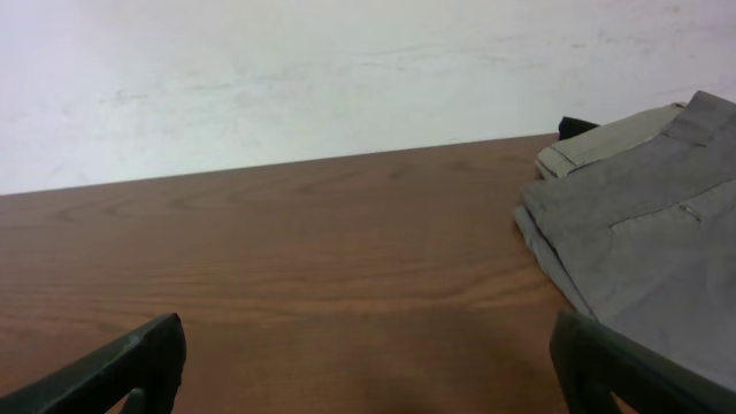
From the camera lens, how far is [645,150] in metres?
0.37

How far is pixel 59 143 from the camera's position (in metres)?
0.61

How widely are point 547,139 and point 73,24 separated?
2.304 feet

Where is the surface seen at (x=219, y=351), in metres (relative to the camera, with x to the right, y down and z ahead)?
(-0.121, 0.121, 0.308)

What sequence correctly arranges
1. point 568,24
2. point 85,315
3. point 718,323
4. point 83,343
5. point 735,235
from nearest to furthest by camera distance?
point 718,323
point 735,235
point 83,343
point 85,315
point 568,24

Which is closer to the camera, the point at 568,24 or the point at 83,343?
the point at 83,343

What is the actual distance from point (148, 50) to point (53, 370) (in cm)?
42.6

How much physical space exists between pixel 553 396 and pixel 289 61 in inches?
19.46

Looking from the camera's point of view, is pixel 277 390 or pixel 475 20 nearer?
pixel 277 390

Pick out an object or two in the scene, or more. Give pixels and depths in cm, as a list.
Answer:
- tan garment [598, 143]: 43.8 cm

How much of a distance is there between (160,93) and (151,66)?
1.58 inches

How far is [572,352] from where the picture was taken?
0.09 m

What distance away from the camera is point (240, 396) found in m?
0.27

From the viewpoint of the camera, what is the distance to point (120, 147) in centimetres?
61.2

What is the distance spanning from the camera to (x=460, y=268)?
0.35 meters

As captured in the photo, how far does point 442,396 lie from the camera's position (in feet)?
0.82

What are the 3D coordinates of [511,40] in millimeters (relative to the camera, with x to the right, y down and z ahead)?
(199, -224, 504)

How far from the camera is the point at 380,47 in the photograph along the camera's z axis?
0.51 m
